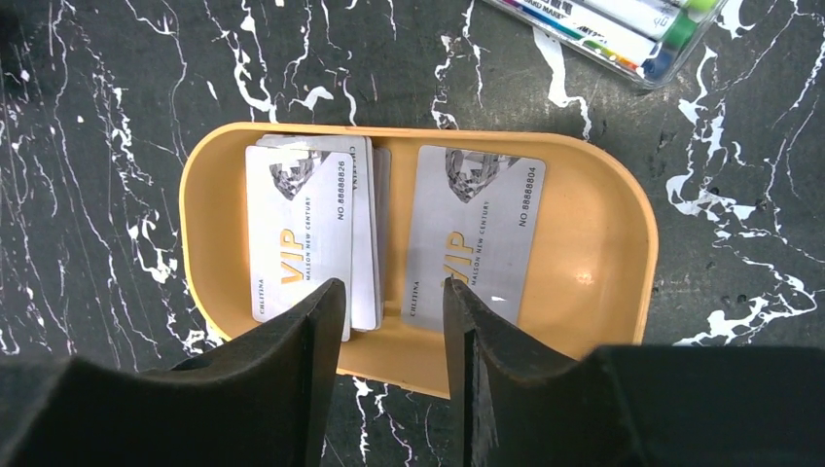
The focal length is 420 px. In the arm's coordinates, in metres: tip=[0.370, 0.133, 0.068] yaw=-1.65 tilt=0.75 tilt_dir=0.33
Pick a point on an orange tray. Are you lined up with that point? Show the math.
Orange tray: pixel (586, 301)
Where the gripper would land, going straight down: (429, 257)
Gap right in the image ≈ 0.067 m
Gap up in the image ≈ -0.015 m
Image right, in the arm's axes = (cos(yaw), sin(yaw)) = (cos(-1.65), sin(-1.65)) = (-0.079, -0.997)
Image up, in the arm's axes = (-sin(yaw), cos(yaw)) = (0.997, -0.079)
Move = gap right · image right + gap up · image up = 0.067 · (-0.079, -0.997) + (-0.015) · (0.997, -0.079) = (-0.020, -0.066) m
Target = tip + move = (0.370, 0.133) + (-0.020, -0.066) = (0.350, 0.067) m
Distance to move = √((-0.020)² + (-0.066)²) = 0.069 m
Lined up (within 0.02 m)? 0.069 ≥ 0.02, so no
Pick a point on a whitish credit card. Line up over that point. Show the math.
Whitish credit card: pixel (477, 187)
Where the gripper would land, going straight down: (429, 257)
Gap right in the image ≈ 0.021 m
Gap up in the image ≈ 0.032 m
Image right, in the arm's axes = (cos(yaw), sin(yaw)) = (cos(-1.65), sin(-1.65)) = (-0.079, -0.997)
Image up, in the arm's axes = (-sin(yaw), cos(yaw)) = (0.997, -0.079)
Move = gap right · image right + gap up · image up = 0.021 · (-0.079, -0.997) + 0.032 · (0.997, -0.079) = (0.030, -0.023) m
Target = tip + move = (0.370, 0.133) + (0.030, -0.023) = (0.400, 0.110) m
Distance to move = √(0.030² + (-0.023)²) = 0.038 m
Lined up before the move (within 0.02 m)? 0.038 ≥ 0.02, so no
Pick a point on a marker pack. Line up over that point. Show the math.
Marker pack: pixel (637, 34)
Where the gripper would land, going straight down: (429, 257)
Gap right in the image ≈ 0.076 m
Gap up in the image ≈ 0.086 m
Image right, in the arm's axes = (cos(yaw), sin(yaw)) = (cos(-1.65), sin(-1.65)) = (-0.079, -0.997)
Image up, in the arm's axes = (-sin(yaw), cos(yaw)) = (0.997, -0.079)
Move = gap right · image right + gap up · image up = 0.076 · (-0.079, -0.997) + 0.086 · (0.997, -0.079) = (0.080, -0.083) m
Target = tip + move = (0.370, 0.133) + (0.080, -0.083) = (0.450, 0.050) m
Distance to move = √(0.080² + (-0.083)²) = 0.115 m
Lined up before the move (within 0.02 m)? 0.115 ≥ 0.02, so no
